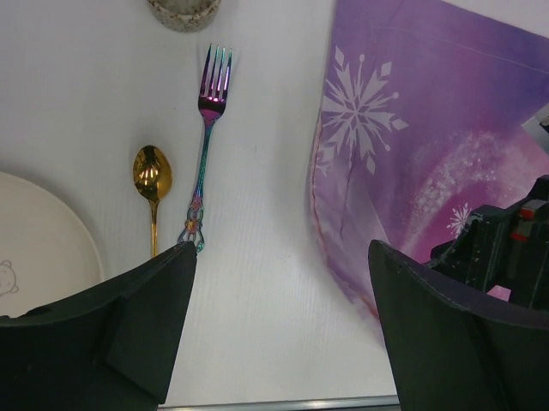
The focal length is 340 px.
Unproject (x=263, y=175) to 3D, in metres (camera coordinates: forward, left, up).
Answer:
(0.340, 0.015, 0.031)

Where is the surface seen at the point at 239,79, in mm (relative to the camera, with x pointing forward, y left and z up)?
(328, 38, 125)

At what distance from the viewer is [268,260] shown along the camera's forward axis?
0.349m

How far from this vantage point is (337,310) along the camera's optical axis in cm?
37.1

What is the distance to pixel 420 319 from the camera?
93 millimetres

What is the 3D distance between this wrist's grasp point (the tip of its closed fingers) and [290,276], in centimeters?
21.4

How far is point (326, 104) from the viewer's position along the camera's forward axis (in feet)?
1.149

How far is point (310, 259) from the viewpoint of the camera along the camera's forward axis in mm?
359

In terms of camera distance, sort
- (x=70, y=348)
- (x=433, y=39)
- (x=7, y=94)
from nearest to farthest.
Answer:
1. (x=70, y=348)
2. (x=7, y=94)
3. (x=433, y=39)

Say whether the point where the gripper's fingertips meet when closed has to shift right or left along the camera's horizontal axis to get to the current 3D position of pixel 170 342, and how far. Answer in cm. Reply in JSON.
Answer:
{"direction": "left", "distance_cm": 3.9}

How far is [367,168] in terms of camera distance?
1.203ft

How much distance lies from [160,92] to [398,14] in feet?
0.875

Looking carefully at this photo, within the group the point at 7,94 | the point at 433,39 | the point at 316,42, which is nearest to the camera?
the point at 7,94

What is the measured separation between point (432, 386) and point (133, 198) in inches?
11.59

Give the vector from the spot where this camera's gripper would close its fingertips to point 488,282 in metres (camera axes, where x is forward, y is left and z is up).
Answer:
(0.045, -0.122, -0.026)

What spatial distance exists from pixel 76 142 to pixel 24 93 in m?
0.057

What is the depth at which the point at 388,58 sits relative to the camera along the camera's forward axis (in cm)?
36.3

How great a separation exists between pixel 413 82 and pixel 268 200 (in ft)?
0.692

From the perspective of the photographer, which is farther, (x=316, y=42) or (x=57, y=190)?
(x=316, y=42)

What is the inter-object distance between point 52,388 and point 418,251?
38.4cm

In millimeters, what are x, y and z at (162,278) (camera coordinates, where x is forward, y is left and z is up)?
(108, 38, -24)

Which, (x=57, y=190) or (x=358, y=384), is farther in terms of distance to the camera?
(x=358, y=384)

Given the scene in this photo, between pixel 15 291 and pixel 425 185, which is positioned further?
pixel 425 185

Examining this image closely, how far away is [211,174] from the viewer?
0.329 meters

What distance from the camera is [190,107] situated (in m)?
0.320

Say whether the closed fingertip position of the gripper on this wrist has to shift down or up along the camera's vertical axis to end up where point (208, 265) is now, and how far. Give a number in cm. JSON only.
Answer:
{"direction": "down", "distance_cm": 4.0}

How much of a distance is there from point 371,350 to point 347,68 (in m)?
0.316
